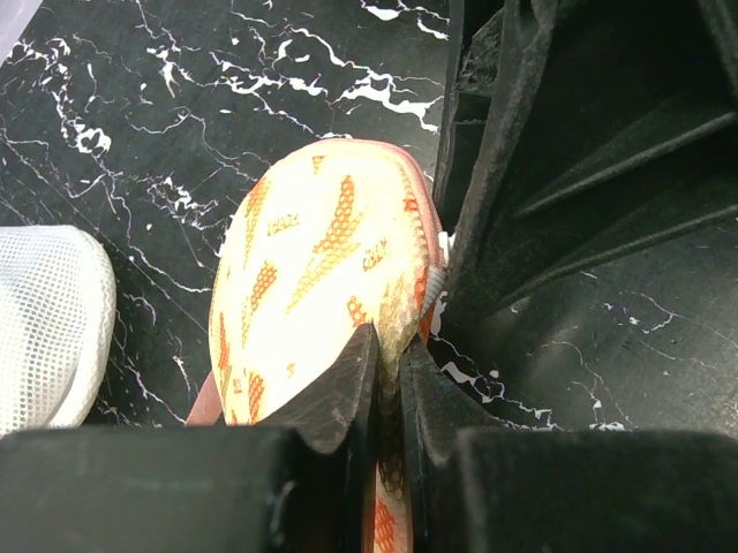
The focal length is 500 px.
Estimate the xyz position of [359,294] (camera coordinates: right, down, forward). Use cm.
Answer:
(-0.3, 0.6, 15.7)

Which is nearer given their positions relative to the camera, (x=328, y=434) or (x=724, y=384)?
(x=328, y=434)

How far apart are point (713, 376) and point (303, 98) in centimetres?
29.2

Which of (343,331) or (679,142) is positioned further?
(343,331)

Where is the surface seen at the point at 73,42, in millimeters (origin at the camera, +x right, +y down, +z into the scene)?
(-269, -214, 467)

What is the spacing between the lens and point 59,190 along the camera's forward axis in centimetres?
42.7

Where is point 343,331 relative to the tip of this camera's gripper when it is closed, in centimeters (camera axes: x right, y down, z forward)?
(-1.5, -0.3, 0.9)

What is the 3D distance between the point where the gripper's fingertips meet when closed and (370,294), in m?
0.02

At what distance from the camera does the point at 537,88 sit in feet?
0.30

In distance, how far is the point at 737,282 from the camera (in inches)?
8.69

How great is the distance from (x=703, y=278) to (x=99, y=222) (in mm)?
409

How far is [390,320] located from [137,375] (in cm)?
28.0

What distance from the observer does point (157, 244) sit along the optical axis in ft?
1.21

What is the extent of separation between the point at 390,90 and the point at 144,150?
8.04 inches

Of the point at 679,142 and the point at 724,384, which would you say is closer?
the point at 679,142

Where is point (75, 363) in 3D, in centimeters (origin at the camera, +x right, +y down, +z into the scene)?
(-18.6, 5.5, 32.4)

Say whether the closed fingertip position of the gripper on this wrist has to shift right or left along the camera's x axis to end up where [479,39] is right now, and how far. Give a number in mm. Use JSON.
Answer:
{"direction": "right", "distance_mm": 21}

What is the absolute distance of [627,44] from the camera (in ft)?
0.31

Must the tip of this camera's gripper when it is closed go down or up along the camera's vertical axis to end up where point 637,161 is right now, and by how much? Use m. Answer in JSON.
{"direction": "up", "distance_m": 0.044}

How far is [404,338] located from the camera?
126 mm

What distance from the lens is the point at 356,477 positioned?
2.85 inches

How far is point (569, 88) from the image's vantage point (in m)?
0.10

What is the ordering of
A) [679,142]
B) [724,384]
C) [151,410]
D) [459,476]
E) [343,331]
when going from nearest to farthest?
[459,476] → [679,142] → [343,331] → [724,384] → [151,410]

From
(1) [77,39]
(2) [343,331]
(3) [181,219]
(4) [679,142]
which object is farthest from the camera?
(1) [77,39]

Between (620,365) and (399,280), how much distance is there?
0.514 feet

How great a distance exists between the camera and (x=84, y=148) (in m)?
0.43
